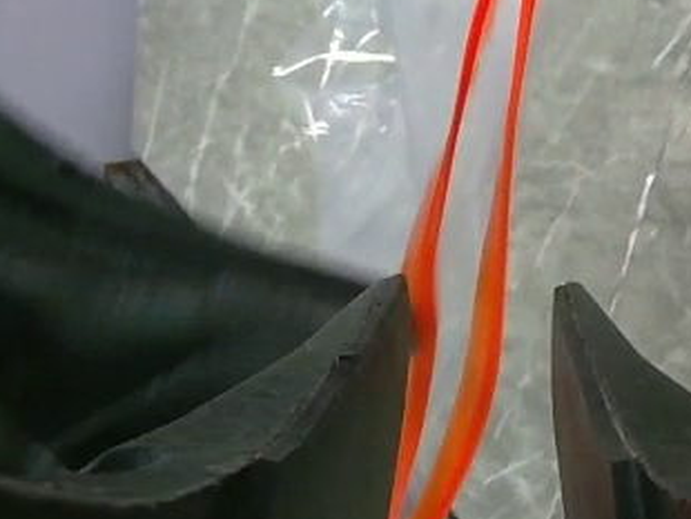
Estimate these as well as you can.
real distance the point at (364, 497) to the point at (134, 284): 85 mm
depth at the point at (134, 284): 185 mm
the point at (83, 310) compared to the point at (335, 121), nearer: the point at (83, 310)
